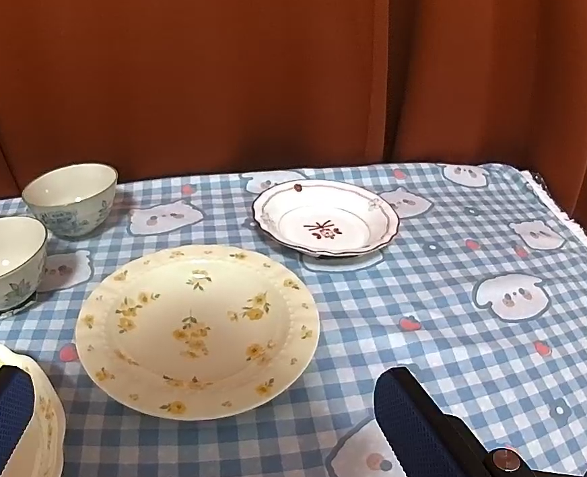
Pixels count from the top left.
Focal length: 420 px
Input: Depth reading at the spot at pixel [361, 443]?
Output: about 28.2cm
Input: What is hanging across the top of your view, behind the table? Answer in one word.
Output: Curtain
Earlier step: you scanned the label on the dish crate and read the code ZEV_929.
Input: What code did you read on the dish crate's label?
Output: ZEV_929
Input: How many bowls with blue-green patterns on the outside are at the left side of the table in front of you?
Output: Two bowls
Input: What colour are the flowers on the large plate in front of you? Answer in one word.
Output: Yellow
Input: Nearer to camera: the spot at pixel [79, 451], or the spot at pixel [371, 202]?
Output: the spot at pixel [79, 451]
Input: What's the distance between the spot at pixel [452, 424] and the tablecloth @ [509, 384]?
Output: about 31.3cm
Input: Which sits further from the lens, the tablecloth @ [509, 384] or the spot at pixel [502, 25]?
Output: the spot at pixel [502, 25]
